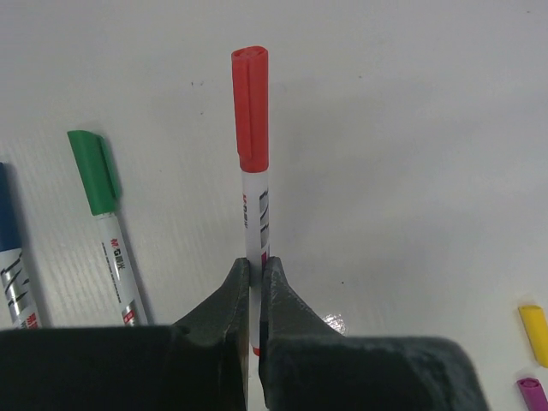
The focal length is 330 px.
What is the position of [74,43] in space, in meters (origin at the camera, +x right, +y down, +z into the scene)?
(-0.103, -0.083, 0.166)

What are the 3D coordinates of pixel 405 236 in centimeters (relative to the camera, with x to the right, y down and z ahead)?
(7.7, 1.7, 20.1)

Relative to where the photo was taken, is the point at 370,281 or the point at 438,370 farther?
the point at 370,281

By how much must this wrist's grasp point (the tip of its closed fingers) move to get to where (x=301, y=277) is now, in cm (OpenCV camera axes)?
(2.1, 1.4, 4.0)

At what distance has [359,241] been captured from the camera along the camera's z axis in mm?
195

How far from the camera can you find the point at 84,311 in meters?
0.165

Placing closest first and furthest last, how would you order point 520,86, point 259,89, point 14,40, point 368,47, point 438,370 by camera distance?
point 438,370
point 259,89
point 14,40
point 368,47
point 520,86

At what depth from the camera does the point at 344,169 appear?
194 mm

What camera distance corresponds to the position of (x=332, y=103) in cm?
19.3

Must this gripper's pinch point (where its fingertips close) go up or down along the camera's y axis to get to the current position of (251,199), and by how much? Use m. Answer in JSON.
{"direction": "up", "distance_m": 0.028}

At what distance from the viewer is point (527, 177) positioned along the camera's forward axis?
0.720 ft

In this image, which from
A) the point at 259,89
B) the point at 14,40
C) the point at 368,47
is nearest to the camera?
the point at 259,89

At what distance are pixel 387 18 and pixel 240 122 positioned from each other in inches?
5.81

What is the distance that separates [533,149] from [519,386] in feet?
0.511

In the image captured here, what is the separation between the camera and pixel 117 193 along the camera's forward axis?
0.169m

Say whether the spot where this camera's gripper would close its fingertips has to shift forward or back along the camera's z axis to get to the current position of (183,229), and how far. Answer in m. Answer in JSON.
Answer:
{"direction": "forward", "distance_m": 0.028}

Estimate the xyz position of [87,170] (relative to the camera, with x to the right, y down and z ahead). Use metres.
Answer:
(-0.091, -0.018, 0.157)

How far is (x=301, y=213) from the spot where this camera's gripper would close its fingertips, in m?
0.051

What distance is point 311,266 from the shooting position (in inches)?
7.46

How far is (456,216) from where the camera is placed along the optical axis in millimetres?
209

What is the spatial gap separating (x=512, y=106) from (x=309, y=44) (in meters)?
0.142

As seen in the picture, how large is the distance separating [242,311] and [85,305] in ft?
0.378

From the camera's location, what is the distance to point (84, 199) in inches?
6.53

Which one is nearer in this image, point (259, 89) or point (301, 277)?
point (259, 89)

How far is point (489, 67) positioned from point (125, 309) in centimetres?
26.1

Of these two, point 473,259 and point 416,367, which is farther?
point 473,259

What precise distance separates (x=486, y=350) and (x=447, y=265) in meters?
0.063
